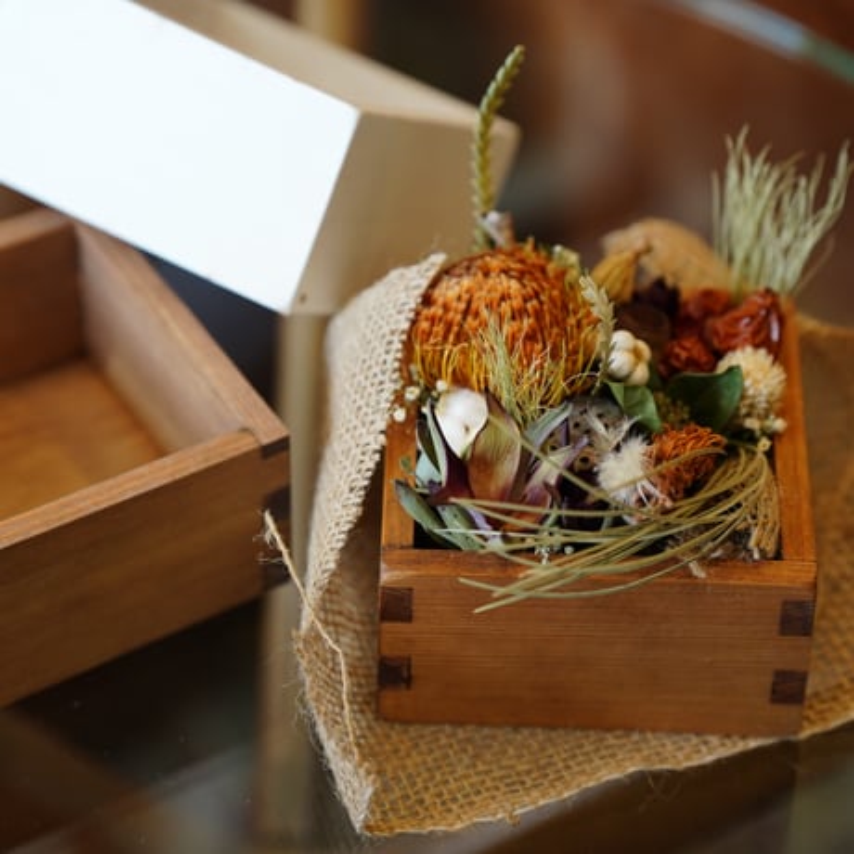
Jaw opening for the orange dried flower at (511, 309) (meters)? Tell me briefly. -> About 0.045 meters, judging by the image.
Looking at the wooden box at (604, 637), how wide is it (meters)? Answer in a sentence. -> I'd estimate 0.107 meters.
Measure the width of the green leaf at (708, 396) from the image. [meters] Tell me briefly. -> 0.018 meters
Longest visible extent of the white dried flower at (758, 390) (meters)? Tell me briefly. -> Looks like 0.023 meters.
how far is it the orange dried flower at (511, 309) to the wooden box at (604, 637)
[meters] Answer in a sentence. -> It's about 0.084 meters.
